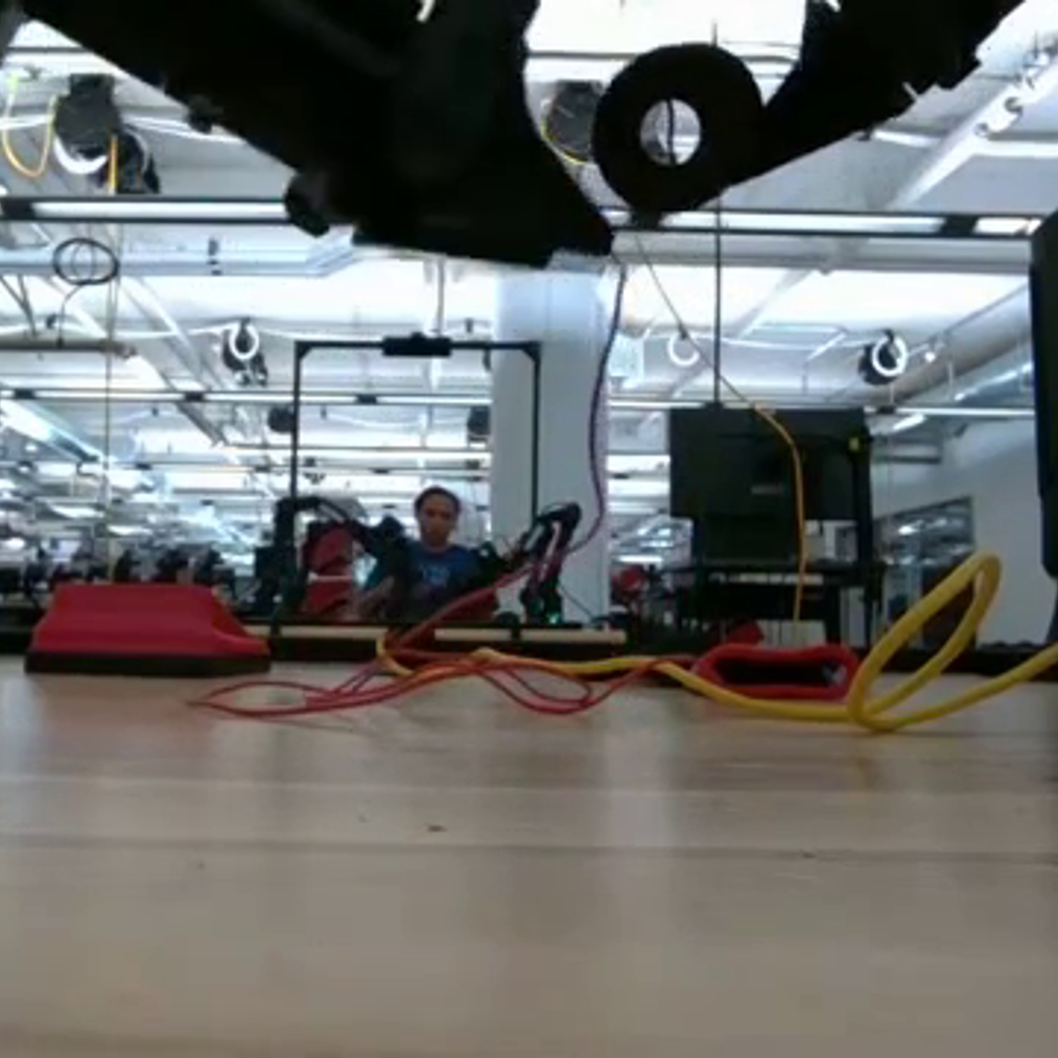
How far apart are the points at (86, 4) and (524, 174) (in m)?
0.144
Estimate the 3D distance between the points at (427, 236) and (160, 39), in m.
0.124
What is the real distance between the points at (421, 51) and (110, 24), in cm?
10.8
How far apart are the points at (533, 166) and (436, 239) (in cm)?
6.8
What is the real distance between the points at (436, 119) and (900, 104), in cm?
22.0
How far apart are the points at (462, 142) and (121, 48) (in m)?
0.122
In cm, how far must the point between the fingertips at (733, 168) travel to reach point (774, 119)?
3.0
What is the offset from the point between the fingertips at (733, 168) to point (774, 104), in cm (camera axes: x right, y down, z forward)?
0.7, -1.6, -2.9
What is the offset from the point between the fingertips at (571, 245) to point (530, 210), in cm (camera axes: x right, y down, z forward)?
-2.2, 0.2, -4.6
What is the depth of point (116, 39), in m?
0.296
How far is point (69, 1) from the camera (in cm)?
28.8
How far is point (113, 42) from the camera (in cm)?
29.7
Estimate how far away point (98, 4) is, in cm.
28.7
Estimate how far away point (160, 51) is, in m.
0.296
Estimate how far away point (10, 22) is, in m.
0.295
